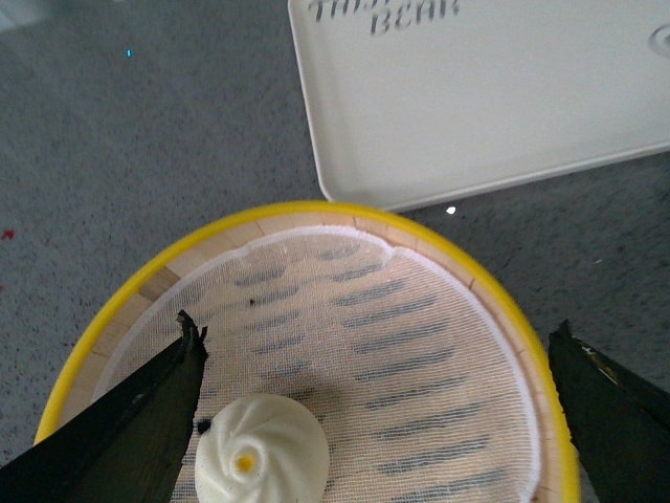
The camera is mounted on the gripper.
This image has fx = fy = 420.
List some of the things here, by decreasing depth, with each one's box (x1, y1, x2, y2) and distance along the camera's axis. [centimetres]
1. white rectangular tray: [289, 0, 670, 211]; 31.6 cm
2. white swirled bun: [195, 394, 330, 503]; 16.2 cm

